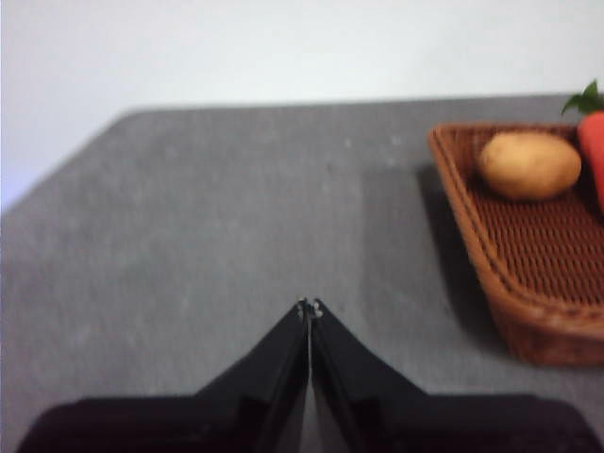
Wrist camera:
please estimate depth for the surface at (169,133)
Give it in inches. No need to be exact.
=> approximately 25 in
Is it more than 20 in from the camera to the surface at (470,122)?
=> yes
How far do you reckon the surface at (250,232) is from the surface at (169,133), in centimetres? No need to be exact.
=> approximately 32 cm
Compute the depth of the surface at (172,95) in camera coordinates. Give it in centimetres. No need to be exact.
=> approximately 73 cm
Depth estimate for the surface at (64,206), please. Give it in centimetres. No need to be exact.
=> approximately 44 cm
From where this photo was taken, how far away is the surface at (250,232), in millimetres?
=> approximately 390 mm
